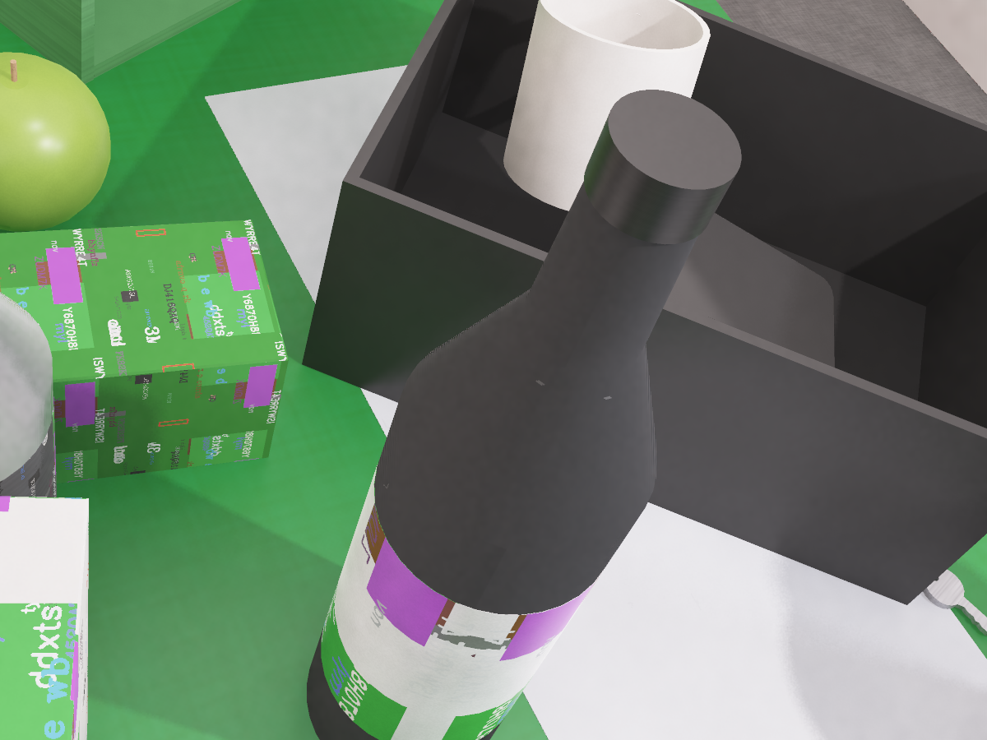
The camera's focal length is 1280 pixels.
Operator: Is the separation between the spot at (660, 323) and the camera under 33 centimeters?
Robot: no
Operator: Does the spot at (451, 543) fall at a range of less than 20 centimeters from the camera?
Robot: no
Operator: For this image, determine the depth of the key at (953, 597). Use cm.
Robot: 59.5 centimeters
